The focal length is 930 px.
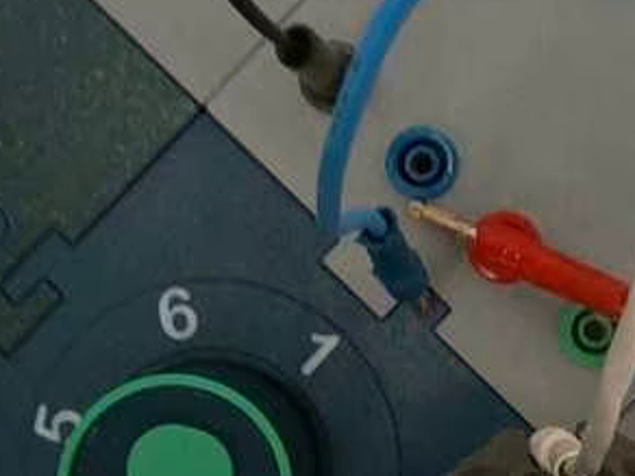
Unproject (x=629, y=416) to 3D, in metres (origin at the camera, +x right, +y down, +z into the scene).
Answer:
(0.059, 0.034, 0.167)

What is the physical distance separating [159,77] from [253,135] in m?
0.022

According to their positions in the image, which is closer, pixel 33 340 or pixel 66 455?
pixel 66 455

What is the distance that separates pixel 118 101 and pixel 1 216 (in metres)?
0.032

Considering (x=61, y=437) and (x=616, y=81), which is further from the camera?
(x=61, y=437)

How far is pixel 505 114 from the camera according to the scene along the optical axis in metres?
0.175

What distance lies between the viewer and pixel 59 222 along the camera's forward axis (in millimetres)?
194

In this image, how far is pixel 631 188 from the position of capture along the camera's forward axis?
6.64 inches

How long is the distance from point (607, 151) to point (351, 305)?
57 mm

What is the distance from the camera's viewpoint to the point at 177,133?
18.9 centimetres

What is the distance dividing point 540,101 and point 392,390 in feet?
0.204

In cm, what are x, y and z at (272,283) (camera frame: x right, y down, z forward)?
(-0.8, 0.9, 18.4)

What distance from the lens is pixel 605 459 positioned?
4.50 inches

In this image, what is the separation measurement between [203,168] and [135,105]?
0.059ft

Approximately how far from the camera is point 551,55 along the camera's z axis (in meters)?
0.173

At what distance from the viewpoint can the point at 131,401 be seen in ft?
0.551

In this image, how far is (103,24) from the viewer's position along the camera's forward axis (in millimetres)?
193

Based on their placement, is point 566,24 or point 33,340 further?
point 33,340

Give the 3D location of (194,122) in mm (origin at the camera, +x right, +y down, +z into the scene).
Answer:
(-22, -22, 188)

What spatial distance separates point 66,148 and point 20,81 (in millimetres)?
16

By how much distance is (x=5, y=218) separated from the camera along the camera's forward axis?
0.196 m
